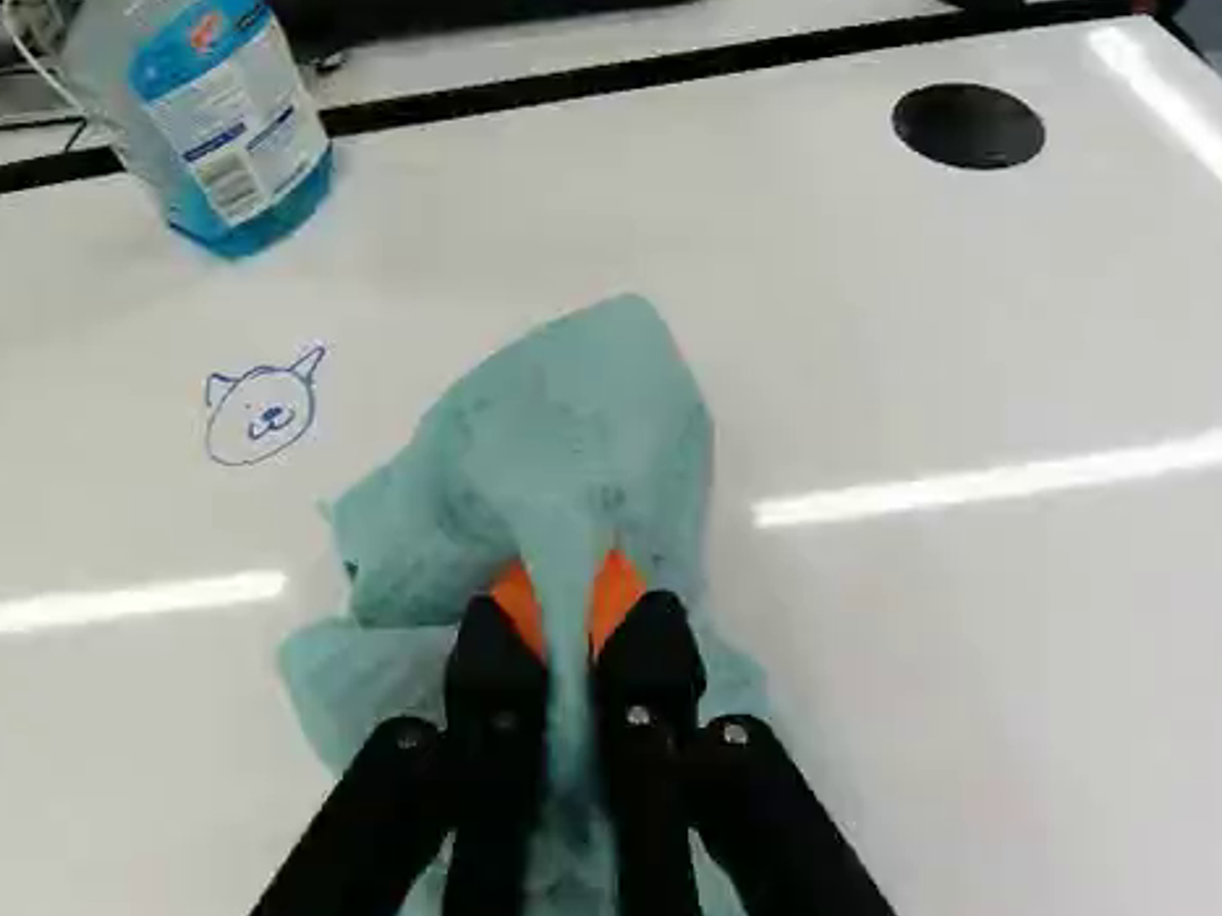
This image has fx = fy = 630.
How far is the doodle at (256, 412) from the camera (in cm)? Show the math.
Actual span ≈ 5.5 cm
Edge pixels: (208, 426), (314, 396)
Span in the image = √((314 - 208)² + (426 - 396)²) = 110 px
Distance = focal length · actual span / span in the image = 630 · 5.5 / 110 = 31.5 cm
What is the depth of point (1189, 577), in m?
0.244
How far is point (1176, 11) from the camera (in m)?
1.635
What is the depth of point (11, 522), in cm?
29.7
